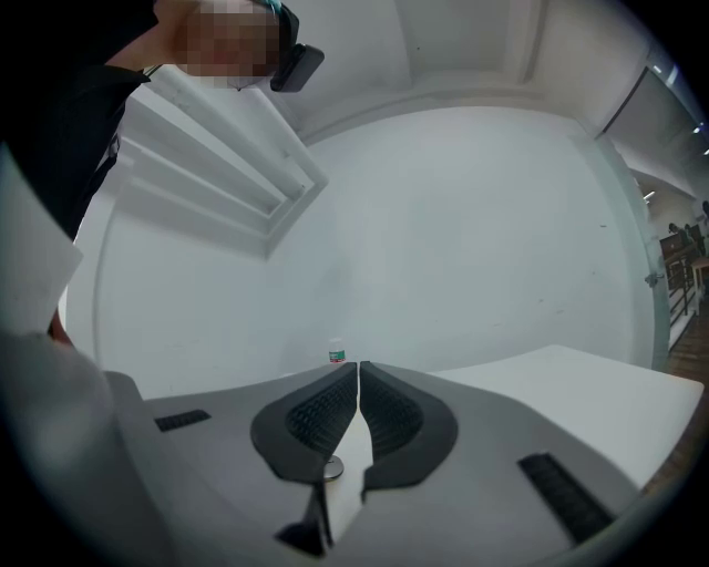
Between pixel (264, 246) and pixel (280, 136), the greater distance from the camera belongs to pixel (264, 246).
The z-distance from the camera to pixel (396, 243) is 77.7 cm.
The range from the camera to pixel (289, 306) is 94.4 cm.
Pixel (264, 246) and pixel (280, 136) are 68.8 cm apart.
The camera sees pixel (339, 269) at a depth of 86.1 cm.
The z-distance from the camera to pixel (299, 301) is 92.4 cm.
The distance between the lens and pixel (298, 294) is 93.1 cm.
